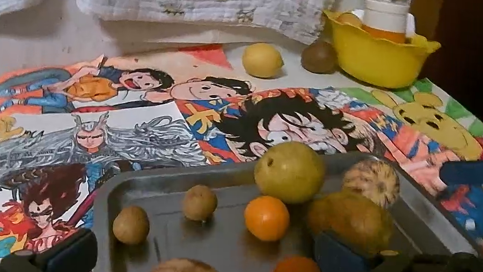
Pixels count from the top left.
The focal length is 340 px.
Q1. To push the brown kiwi-like fruit at <319, 56> off the farther of the photo's left and right edges, which side of it do I poke, left or right?
A1. right

Q2. Sweeping sideways from the photo's centre, which direction gets you to the small round brown fruit at <132, 221> before you hit the edge, left or right?
A2. left

Q3. Wiping the photo from its right edge toward its left edge, which gets reached sooner, the lemon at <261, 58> or the small round brown fruit at <132, 221>?
A3. the lemon

Q4. Subtracting the camera distance of the brown kiwi-like fruit at <319, 56> from that of the small round brown fruit at <132, 221>, is the result negative or positive?
A4. negative

Q5. If the camera can't move and both are equally far away, which of the small round brown fruit at <132, 221> or the brown kiwi-like fruit at <319, 56> would need a more telephoto setting to fill the picture?
A5. the small round brown fruit

Q6. If the lemon were tagged 'large' and the small round brown fruit at <132, 221> tagged 'small', would the tags be wrong?
A6. no

